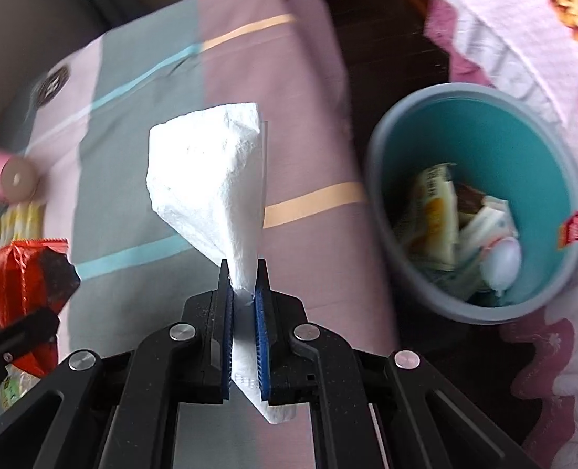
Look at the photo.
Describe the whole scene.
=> A black gripper pinches a thin, crumpled white sheet over a cloth with grey, mauve, teal and tan stripes. To the right is a round teal container with some crumpled wrappers and other litter inside, near a pink and white patterned fabric. A shiny red wrapper is at the left edge of the view.
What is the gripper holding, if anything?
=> A crumpled white paper or tissue
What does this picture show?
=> A black gripper holds a crumpled white piece of paper or tissue above a striped cloth, with a round teal container of litter to the right.
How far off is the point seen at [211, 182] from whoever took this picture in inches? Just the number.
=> 4.2
